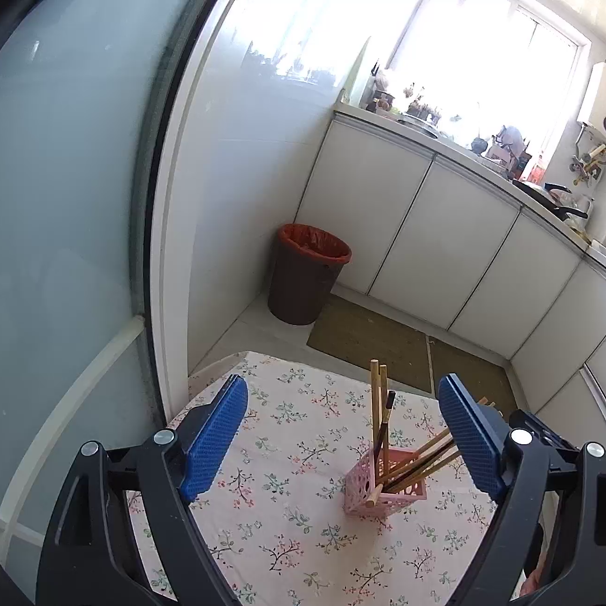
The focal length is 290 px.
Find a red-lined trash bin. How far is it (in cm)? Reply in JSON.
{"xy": [310, 259], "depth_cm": 86.5}
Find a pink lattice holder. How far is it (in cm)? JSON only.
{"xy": [359, 480], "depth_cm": 32.4}
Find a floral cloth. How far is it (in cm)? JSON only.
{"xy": [276, 529], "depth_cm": 27.3}
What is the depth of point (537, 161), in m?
1.253
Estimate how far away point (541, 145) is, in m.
1.223
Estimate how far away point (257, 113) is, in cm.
44.6
